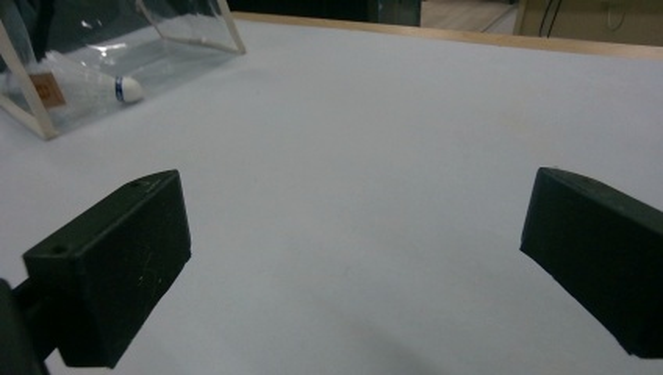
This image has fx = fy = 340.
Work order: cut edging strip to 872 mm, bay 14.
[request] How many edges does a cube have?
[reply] A cube has twelve edges.
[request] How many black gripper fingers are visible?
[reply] Two black gripper fingers are visible.
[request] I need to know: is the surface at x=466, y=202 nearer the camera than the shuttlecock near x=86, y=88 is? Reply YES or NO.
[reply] YES
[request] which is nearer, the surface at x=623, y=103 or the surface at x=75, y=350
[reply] surface at x=75, y=350
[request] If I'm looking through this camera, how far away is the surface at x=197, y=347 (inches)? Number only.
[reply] 6.1
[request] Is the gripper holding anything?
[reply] No, it's empty.
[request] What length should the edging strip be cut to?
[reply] The edging strip should be cut to 872 mm.
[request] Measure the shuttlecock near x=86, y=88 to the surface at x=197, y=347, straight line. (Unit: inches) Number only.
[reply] 13.0
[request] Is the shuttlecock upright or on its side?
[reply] The shuttlecock is lying on its side.
